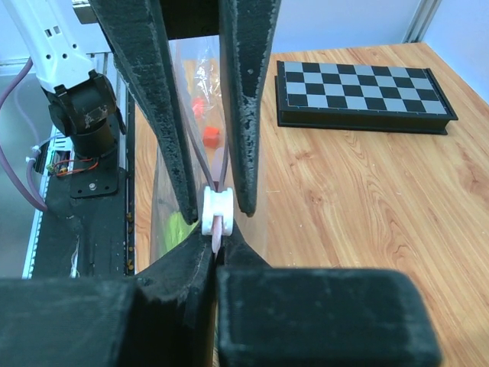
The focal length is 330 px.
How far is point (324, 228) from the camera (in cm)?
47.4
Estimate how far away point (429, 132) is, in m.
0.60
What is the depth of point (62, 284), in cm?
3.4
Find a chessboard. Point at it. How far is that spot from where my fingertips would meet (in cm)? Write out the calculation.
Where the fingertips would meet: at (219, 221), depth ≈ 14.9 cm
Chessboard: at (334, 95), depth ≈ 60.5 cm
Forward = object depth − fingertip depth = 60.5 − 14.9 = 45.6 cm
Right of the fingertips ≈ 19.4 cm
Down from the fingertips ≈ -17.7 cm
Straight-line distance = √(forward² + right² + down²) = √(45.6² + 19.4² + (-17.7)²) = 52.6 cm
